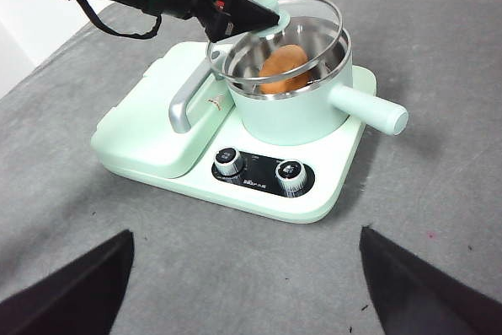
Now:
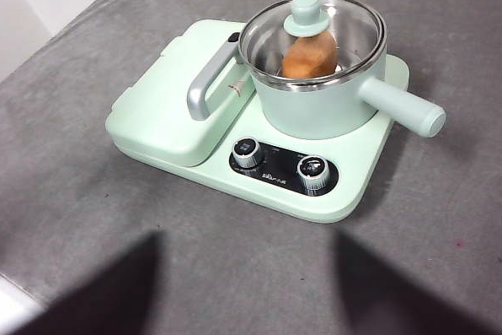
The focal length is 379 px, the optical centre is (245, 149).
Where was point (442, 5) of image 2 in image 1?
[405, 21]
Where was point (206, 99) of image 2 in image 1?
[187, 112]
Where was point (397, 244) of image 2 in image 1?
hidden
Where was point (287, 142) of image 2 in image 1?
[266, 149]
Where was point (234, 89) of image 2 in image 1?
[214, 103]
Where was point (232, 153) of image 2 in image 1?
[214, 163]
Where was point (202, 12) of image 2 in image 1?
[182, 36]
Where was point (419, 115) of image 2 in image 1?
[384, 114]
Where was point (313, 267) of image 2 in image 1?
[296, 266]
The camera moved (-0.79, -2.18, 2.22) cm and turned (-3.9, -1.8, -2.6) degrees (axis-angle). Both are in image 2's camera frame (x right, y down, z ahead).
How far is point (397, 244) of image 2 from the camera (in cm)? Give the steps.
In image 1: hidden, so can't triangulate
Estimated depth ≈ 40.4 cm
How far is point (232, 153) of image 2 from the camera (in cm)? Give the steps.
In image 1: (214, 163)
Lens distortion: small
Without the rotation = (214, 163) rotated by (3.9, 1.8, 2.6) degrees = (226, 136)
Parallax in y = 136 - 153 = -17 px
Pixels from centre = 136 - 149 = -13 px
Depth = (focal length * move down - pixels from centre * move ahead) / parallax = (379 * (-2.18) - (-13) * 2.22) / (-17) = (-826.22 - (-28.86)) / (-17) = -797.36 / (-17) = 46.9 cm
